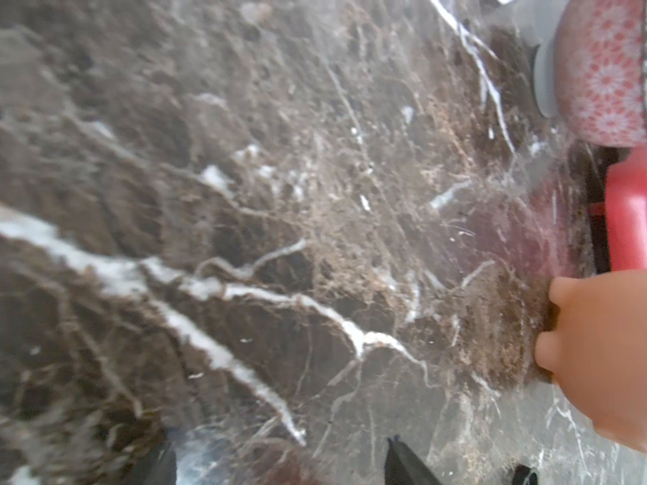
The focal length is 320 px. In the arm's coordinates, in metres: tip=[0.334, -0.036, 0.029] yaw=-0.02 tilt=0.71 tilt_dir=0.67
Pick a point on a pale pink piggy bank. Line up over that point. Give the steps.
Pale pink piggy bank: at (635, 353)
Going straight down, the gripper lands at: (245, 429)
Offset right in the image: about 0.253 m
Offset up in the image: about 0.002 m
Image right, in the arm's axes = (cos(yaw), sin(yaw)) = (cos(-0.02), sin(-0.02)) = (1.000, -0.020)
Image up, in the arm's axes = (-sin(yaw), cos(yaw)) = (0.020, 1.000)
Move = offset right * image right + offset up * image up = 0.253 * (1.000, -0.020) + 0.002 * (0.020, 1.000) = (0.253, -0.003) m
Goal = tip + move = (0.334, -0.036) + (0.253, -0.003) = (0.587, -0.039) m
Length of the move = sqrt(0.253^2 + (-0.003)^2) = 0.253 m
Lined up before moving (within 0.02 m)? 0.253 >= 0.02, so no
